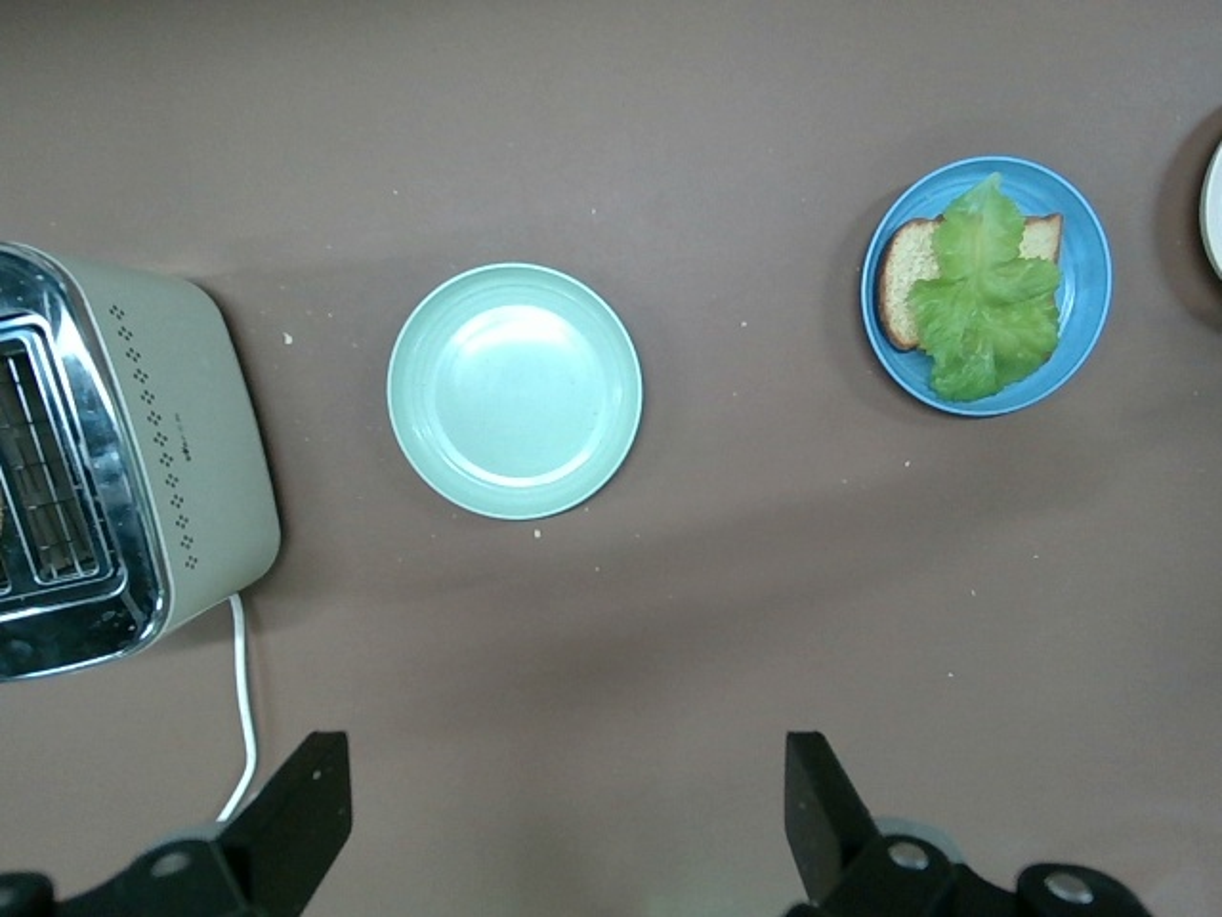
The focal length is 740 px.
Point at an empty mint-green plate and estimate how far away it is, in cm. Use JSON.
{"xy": [516, 390], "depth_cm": 59.6}
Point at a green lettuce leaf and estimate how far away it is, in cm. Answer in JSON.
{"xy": [984, 293], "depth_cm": 56.4}
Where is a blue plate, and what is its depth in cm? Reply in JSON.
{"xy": [1091, 329], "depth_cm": 58.7}
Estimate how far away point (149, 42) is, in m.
0.560
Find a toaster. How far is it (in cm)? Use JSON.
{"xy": [182, 478], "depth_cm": 47.0}
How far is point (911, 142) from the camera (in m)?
0.586
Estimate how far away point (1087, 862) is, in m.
0.677
